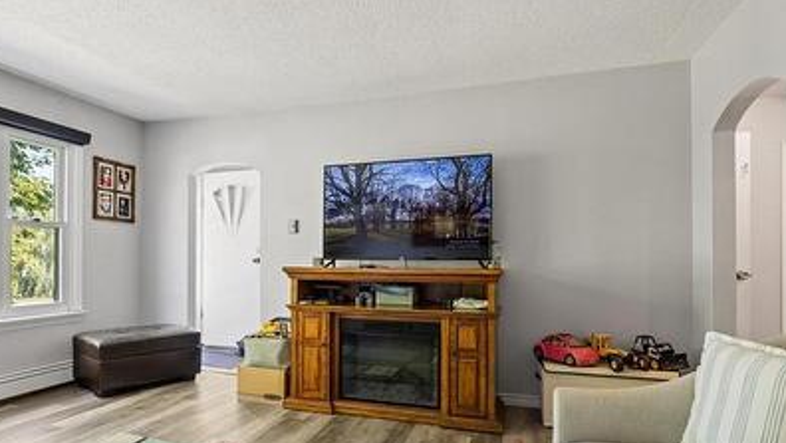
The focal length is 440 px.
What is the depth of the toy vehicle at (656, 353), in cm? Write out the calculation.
Edge pixels: (624, 358), (688, 360)
True size ~ 39.0 cm
Size in the image = sqrt((688 - 624)**2 + (360 - 358)**2) = 64 px
Depth = focal length * true size / size in the image = 440 * 39.0 / 64 = 268.1 cm
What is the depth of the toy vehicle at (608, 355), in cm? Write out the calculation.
Edge pixels: (592, 333), (623, 370)
True size ~ 31.0 cm
Size in the image = sqrt((623 - 592)**2 + (370 - 333)**2) = 48 px
Depth = focal length * true size / size in the image = 440 * 31.0 / 48 = 284.2 cm
